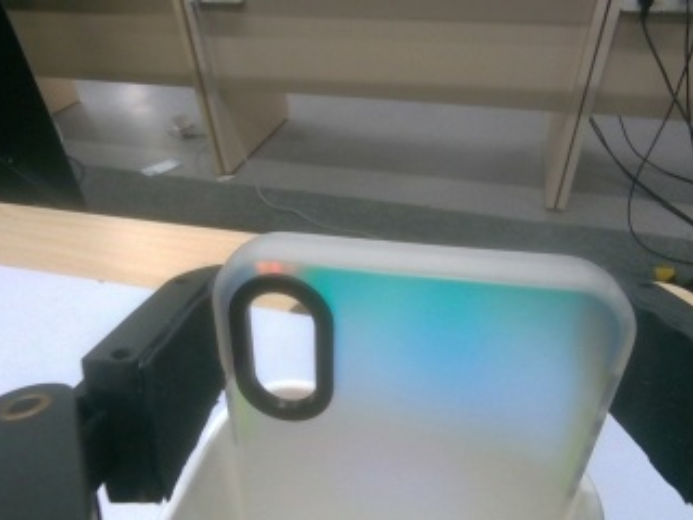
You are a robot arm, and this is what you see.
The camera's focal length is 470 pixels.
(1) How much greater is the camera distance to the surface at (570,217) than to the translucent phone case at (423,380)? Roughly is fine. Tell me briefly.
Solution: Something like 140 centimeters.
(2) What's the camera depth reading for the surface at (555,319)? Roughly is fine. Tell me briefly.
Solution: 7 centimeters.
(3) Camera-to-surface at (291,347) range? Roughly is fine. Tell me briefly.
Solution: 28 centimeters.
